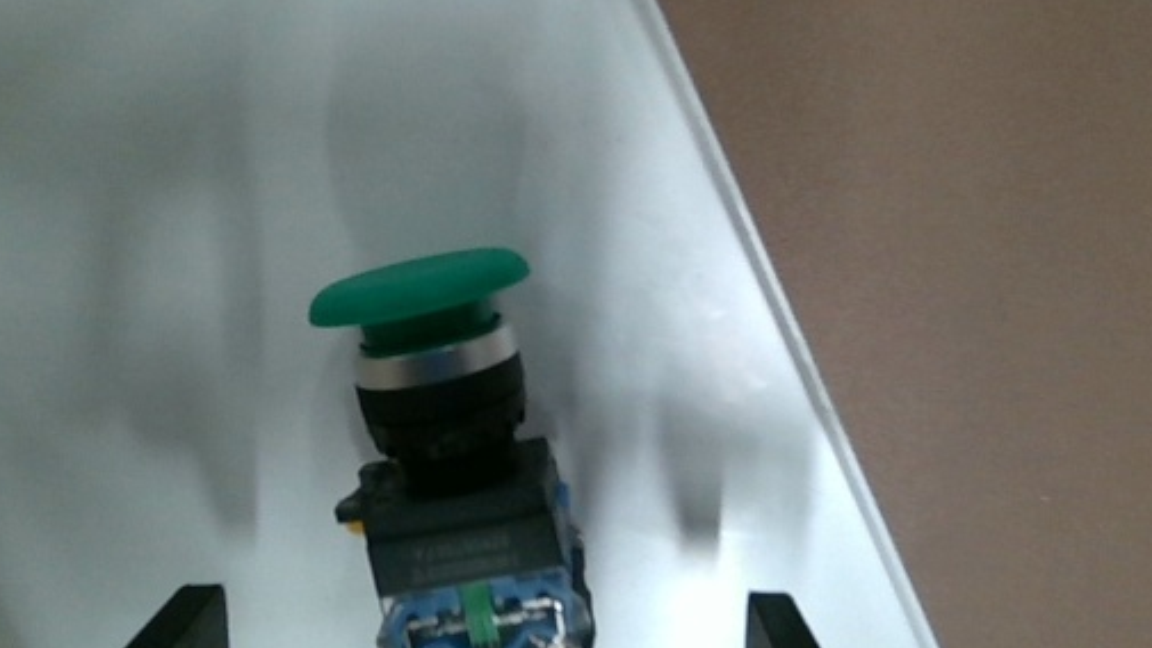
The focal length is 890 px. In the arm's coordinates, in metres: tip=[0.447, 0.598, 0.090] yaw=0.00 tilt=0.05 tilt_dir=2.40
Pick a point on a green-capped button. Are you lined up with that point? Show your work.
Green-capped button: at (418, 304)
Where the gripper would land: (494, 612)
Offset right in the picture ≈ -0.011 m
Offset up in the picture ≈ 0.058 m
Picture right, in the arm's axes = (cos(yaw), sin(yaw)) = (cos(0.00), sin(0.00)) = (1.000, 0.000)
Picture up, in the arm's axes = (-sin(yaw), cos(yaw)) = (0.000, 1.000)
Move = offset right × picture right + offset up × picture up = -0.011 × (1.000, 0.000) + 0.058 × (0.000, 1.000) = (-0.011, 0.058) m
Target = tip + move = (0.447, 0.598) + (-0.011, 0.058) = (0.436, 0.656) m
Distance to move = √((-0.011)² + 0.058²) = 0.059 m
Lined up (within 0.02 m)? 0.059 ≥ 0.02, so no
